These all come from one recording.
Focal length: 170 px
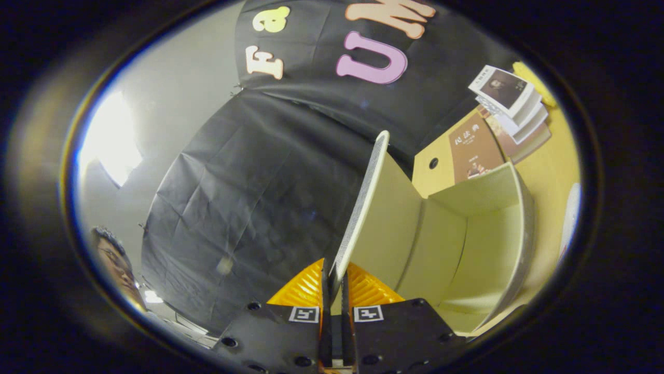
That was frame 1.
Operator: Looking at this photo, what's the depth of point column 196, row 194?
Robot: Roughly 28.8 inches
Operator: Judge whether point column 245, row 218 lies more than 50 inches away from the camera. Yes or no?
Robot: No
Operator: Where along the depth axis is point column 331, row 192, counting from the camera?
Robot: Roughly 32.2 inches
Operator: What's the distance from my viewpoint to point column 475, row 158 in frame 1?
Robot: Roughly 13.5 inches
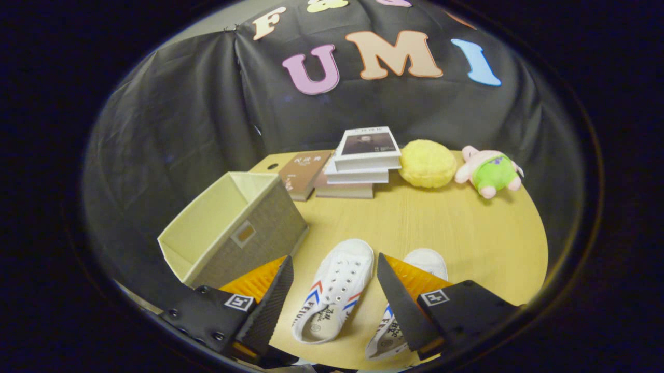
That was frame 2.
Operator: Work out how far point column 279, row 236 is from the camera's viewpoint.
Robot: Roughly 11.2 inches
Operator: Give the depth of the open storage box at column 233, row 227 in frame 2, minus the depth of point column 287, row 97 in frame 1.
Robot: -29.1 inches
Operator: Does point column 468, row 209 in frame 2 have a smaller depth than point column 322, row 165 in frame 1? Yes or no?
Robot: Yes
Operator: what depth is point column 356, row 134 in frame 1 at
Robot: Roughly 36.5 inches
